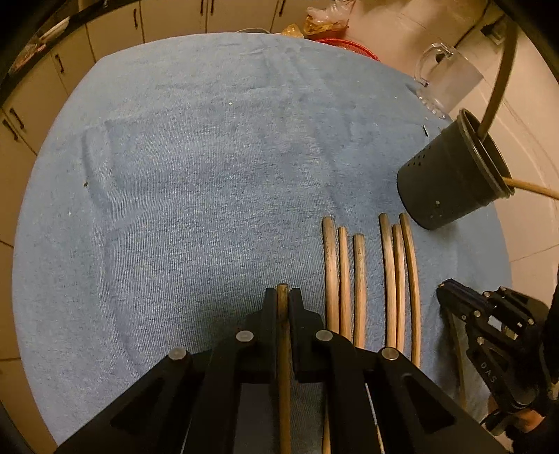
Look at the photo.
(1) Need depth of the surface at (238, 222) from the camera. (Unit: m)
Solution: 0.135 m.
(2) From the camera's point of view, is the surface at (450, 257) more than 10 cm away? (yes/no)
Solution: Yes.
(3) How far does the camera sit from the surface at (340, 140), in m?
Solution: 0.177 m.
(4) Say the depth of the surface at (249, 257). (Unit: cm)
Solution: 13.0 cm.
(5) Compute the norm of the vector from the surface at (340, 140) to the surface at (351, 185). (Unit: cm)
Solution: 5.0 cm.
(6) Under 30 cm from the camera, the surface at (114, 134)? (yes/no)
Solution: Yes.
